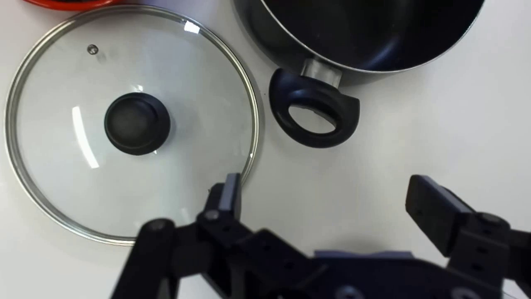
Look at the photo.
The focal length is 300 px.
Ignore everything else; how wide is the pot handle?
roughly 76 mm
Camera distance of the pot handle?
roughly 259 mm
